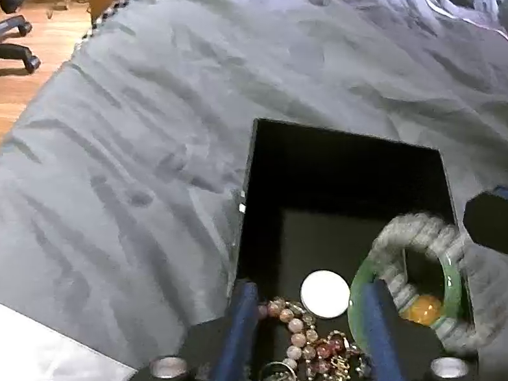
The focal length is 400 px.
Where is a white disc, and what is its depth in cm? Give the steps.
Pixel: (324, 289)
Edge pixels: (300, 294), (349, 294)
Apparent size = 349 - 300 = 49 px
Real size ≈ 3.0 cm
Distance = focal length × real size / apparent size = 400 × 3.0 / 49 = 24.5 cm
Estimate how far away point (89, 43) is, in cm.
26.3
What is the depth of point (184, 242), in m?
0.222
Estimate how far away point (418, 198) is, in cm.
25.6
